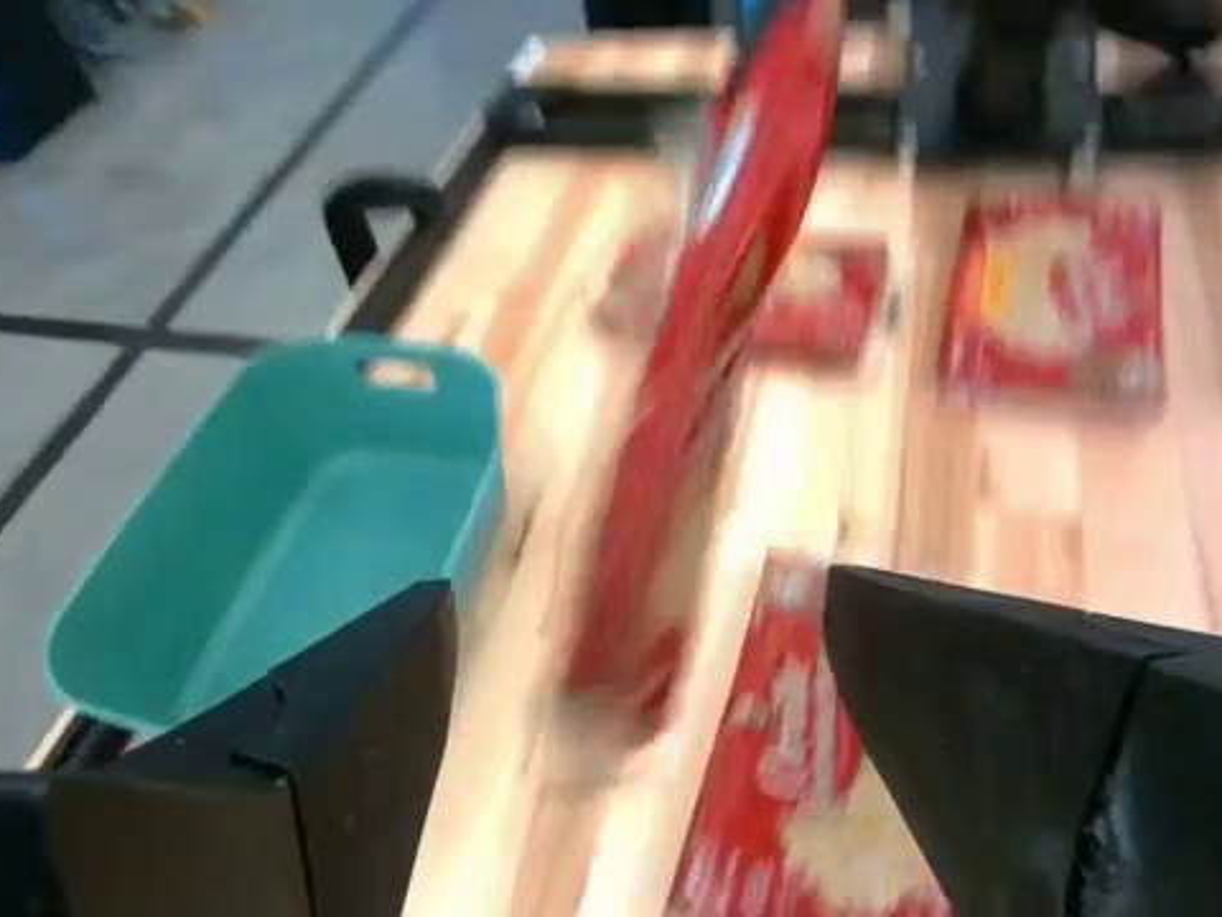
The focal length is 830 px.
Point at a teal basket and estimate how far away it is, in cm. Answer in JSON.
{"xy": [324, 500], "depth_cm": 45.7}
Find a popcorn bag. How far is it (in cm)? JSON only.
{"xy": [1052, 332], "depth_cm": 43.6}
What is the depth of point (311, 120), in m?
2.548
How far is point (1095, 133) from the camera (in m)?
0.532
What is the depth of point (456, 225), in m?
0.611
